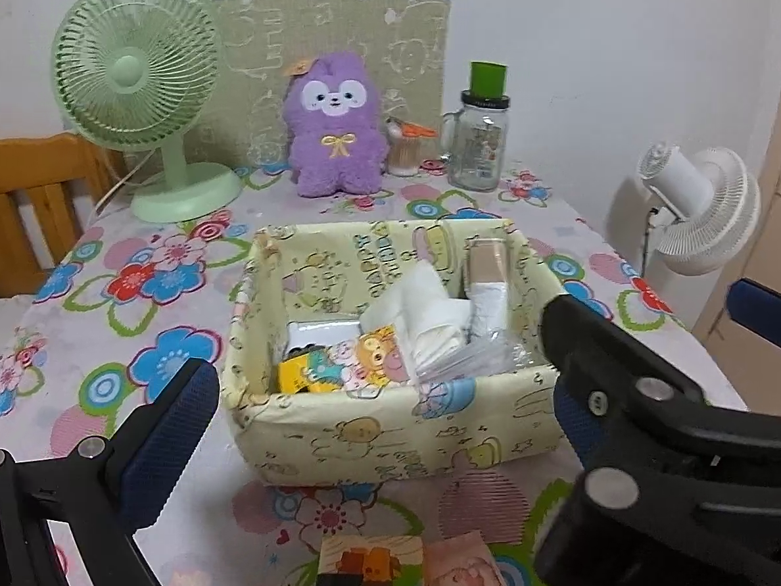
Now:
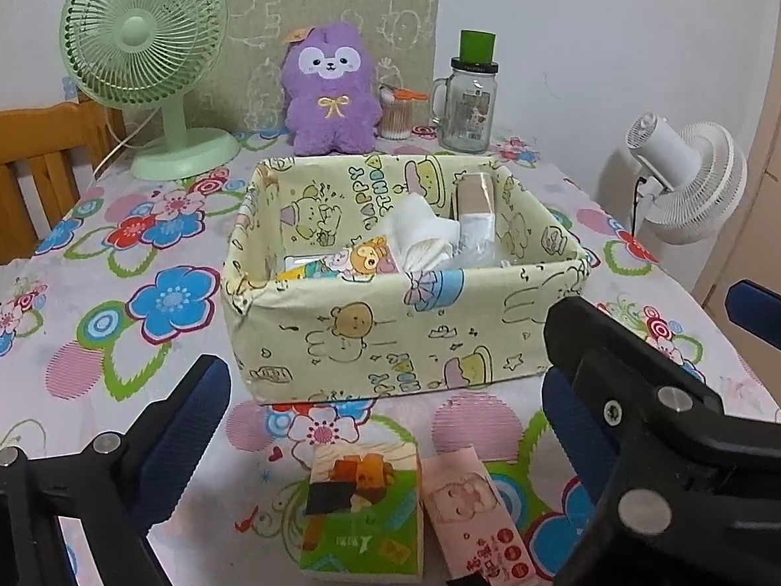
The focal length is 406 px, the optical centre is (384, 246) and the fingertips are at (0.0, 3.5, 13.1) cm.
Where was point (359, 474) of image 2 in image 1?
[366, 567]
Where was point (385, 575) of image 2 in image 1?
out of view
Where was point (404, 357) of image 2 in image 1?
[412, 453]
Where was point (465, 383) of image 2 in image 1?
[472, 467]
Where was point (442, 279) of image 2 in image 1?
[453, 390]
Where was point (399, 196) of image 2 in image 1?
[407, 263]
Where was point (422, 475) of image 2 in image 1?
[427, 565]
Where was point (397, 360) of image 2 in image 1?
[404, 455]
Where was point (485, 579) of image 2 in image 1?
out of view
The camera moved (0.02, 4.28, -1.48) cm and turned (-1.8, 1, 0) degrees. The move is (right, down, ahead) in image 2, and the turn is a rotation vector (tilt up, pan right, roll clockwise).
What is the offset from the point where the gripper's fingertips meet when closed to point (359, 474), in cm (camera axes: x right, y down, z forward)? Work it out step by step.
Match in image 1: (366, 567)
Lens distortion: too large to triangulate
Estimated depth ≈ 17.2 cm
Right of the camera ≈ -1.2 cm
Down from the camera ≈ 10.9 cm
From the fingertips = (right, down, depth) - fingertips = (-1.2, 10.9, 17.2) - (0.0, 3.5, 13.1) = (-1.2, 7.4, 4.1) cm
Between the fingers? no
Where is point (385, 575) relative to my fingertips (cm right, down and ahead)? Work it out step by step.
Match in image 1: out of view, so can't triangulate
Estimated depth ≈ 12.9 cm
Right of the camera ≈ 0.1 cm
Down from the camera ≈ 13.8 cm
From the fingertips = (right, down, depth) - fingertips = (0.1, 13.8, 12.9) - (0.0, 3.5, 13.1) = (0.1, 10.3, -0.2) cm
Between the fingers? no
